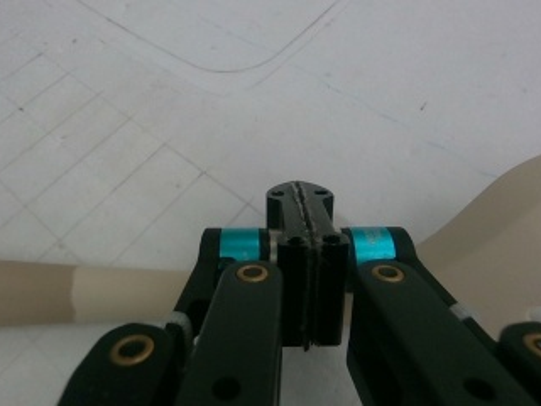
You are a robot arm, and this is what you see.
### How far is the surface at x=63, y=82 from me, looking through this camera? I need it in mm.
That's 147 mm.

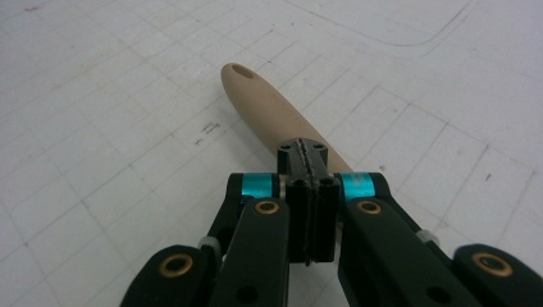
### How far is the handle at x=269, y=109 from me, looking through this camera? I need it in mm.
That's 111 mm.

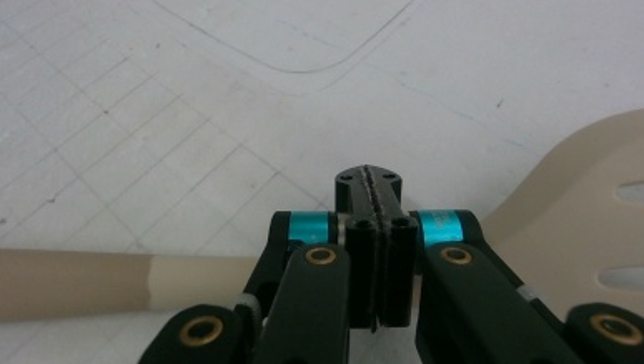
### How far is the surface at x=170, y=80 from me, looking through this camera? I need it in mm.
That's 154 mm.

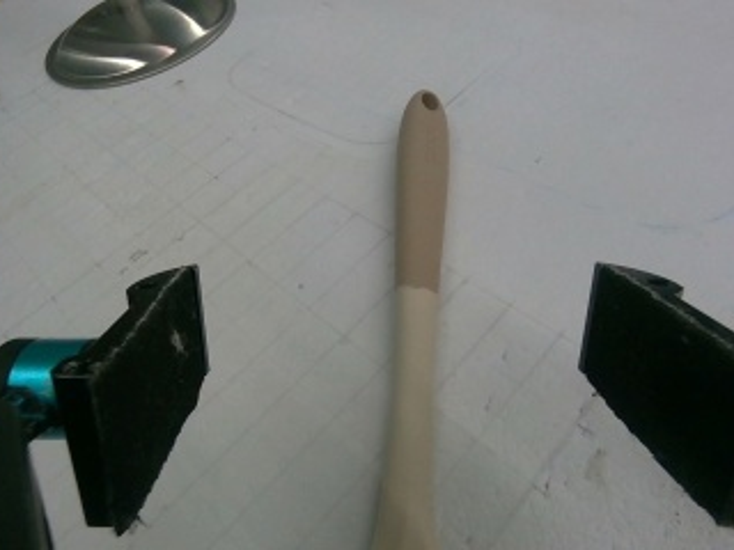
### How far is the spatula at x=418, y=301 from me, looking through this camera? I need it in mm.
That's 186 mm.

